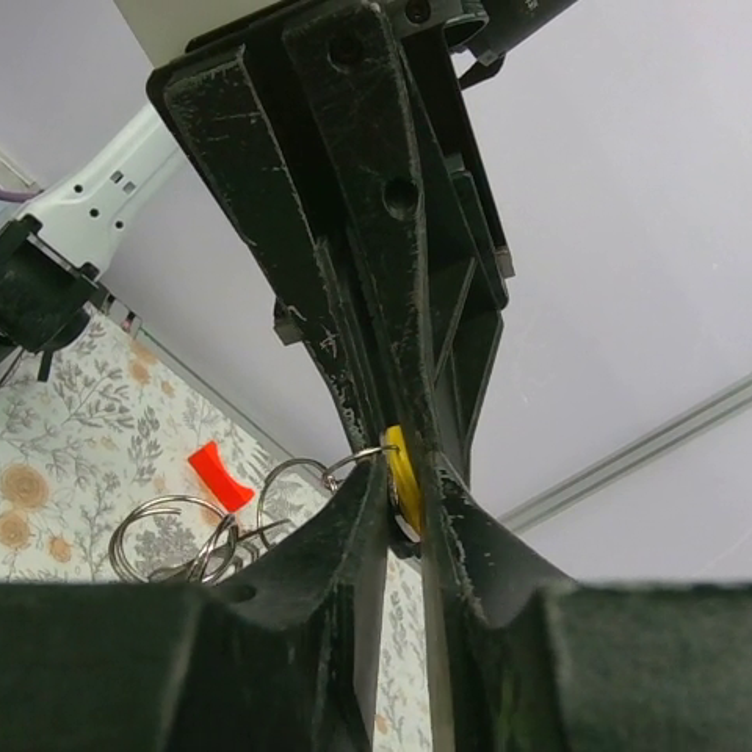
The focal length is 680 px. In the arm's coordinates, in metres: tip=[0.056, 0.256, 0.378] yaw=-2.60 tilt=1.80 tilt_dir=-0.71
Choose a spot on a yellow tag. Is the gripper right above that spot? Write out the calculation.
Yellow tag: at (401, 469)
Going straight down, the gripper lands: left of the picture
Gap right in the picture ≈ 0.001 m
Gap up in the picture ≈ 0.001 m
Picture right, in the arm's axes = (cos(yaw), sin(yaw)) = (cos(-2.60), sin(-2.60)) = (-0.857, -0.516)
Picture up, in the arm's axes = (-sin(yaw), cos(yaw)) = (0.516, -0.857)
Move = gap right · picture right + gap up · picture up = 0.001 · (-0.857, -0.516) + 0.001 · (0.516, -0.857) = (0.000, -0.001) m
New position = tip + move = (0.056, 0.256) + (0.000, -0.001) = (0.056, 0.255) m
Distance to move = √(0.000² + (-0.001)²) = 0.001 m
Lined up (within 0.02 m)? 0.001 < 0.02, so yes
